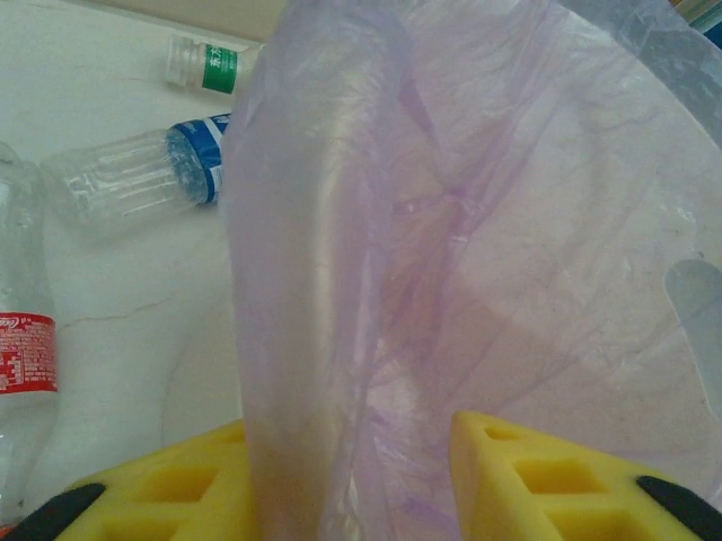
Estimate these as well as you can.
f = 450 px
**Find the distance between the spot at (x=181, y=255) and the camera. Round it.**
36 centimeters

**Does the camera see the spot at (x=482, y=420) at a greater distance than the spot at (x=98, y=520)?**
Yes

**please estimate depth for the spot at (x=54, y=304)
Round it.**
31 centimeters

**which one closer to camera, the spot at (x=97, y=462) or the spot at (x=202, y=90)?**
The spot at (x=97, y=462)

